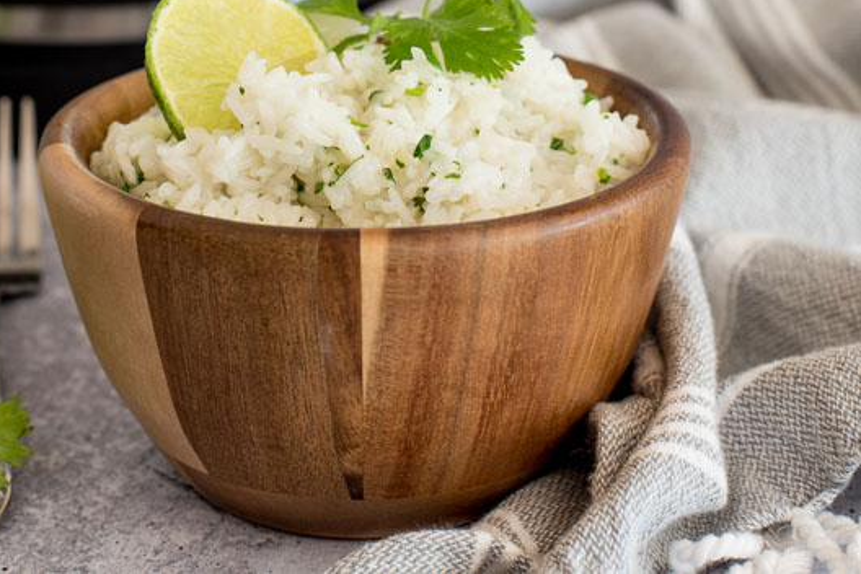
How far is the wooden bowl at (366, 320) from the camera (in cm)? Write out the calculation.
Endpoints: (39, 182), (688, 182)
True size: about 18.0 cm
Apparent size = 688 - 39 = 649 px
Focal length: about 3470 px
Distance = focal length * true size / apparent size = 3470 * 18.0 / 649 = 96.2 cm
